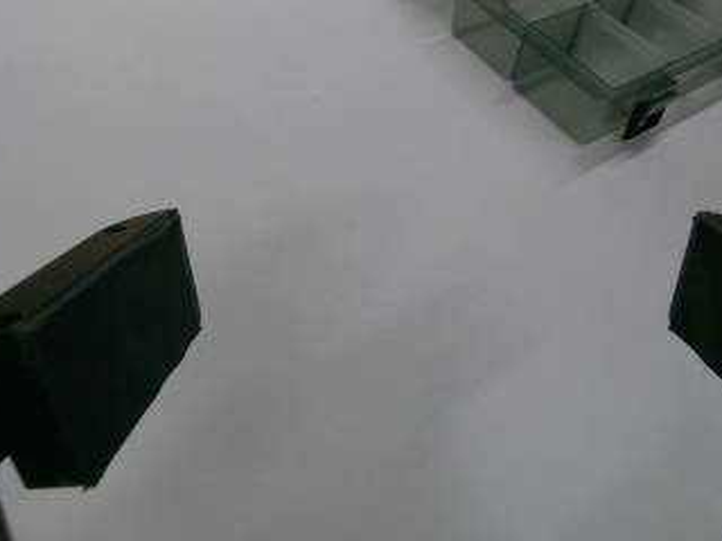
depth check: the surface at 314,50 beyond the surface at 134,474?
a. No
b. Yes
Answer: b
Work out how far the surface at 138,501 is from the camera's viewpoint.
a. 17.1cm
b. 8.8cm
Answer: a
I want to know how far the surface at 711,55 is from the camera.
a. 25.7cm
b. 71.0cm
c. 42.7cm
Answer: a
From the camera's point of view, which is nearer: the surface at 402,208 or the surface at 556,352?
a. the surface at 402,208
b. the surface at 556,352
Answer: b
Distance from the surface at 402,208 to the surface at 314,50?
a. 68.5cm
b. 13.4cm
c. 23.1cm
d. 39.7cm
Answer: b
